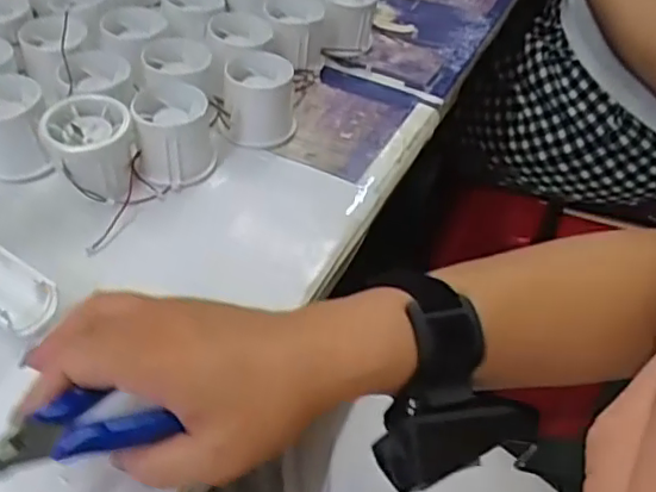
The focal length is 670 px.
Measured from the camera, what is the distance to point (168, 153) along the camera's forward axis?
437 millimetres

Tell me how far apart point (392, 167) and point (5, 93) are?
27.8 cm

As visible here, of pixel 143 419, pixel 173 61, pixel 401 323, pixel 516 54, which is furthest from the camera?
pixel 516 54

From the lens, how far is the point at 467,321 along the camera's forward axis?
0.32 meters

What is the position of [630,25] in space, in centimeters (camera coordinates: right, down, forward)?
(30.1, -22.0, 68.6)

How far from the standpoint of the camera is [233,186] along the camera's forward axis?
1.537 feet

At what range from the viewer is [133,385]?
0.900 feet

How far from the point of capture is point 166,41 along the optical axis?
494 millimetres

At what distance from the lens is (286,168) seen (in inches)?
19.09

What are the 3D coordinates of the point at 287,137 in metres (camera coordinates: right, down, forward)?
(-0.031, -0.082, 0.502)

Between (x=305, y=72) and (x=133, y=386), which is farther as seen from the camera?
(x=305, y=72)

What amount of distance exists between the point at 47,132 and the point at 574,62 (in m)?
0.62

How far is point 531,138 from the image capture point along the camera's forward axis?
823mm

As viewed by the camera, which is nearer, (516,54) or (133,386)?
(133,386)

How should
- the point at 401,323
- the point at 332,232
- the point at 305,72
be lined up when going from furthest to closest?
the point at 305,72 > the point at 332,232 > the point at 401,323

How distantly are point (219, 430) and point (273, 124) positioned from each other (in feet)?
0.90

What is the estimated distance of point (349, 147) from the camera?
504 millimetres

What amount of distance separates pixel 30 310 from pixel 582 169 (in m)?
0.66

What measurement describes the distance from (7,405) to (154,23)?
12.56 inches

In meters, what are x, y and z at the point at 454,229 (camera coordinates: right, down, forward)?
(0.176, -0.024, 0.955)

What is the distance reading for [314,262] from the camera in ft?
1.43

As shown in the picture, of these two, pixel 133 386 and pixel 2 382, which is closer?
pixel 133 386

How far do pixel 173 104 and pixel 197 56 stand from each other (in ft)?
0.17
